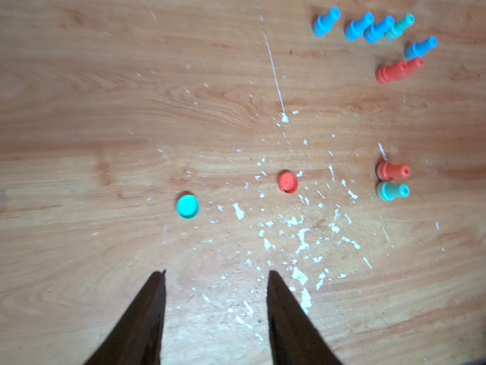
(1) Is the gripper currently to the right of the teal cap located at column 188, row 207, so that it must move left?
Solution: Yes.
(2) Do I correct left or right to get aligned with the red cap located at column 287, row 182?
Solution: Right.
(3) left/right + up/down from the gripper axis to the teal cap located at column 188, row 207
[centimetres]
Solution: Left by 2.9 centimetres / down by 9.1 centimetres.
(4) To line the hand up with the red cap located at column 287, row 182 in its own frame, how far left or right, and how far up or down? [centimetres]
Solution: Right by 10.1 centimetres / down by 8.9 centimetres.
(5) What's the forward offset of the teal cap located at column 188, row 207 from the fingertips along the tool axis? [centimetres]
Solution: 15.5 centimetres.
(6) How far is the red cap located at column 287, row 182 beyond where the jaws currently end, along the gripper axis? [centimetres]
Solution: 20.1 centimetres.
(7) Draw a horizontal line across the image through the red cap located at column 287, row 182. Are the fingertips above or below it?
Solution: Below.
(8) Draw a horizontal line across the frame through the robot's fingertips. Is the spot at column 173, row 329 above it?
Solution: No.
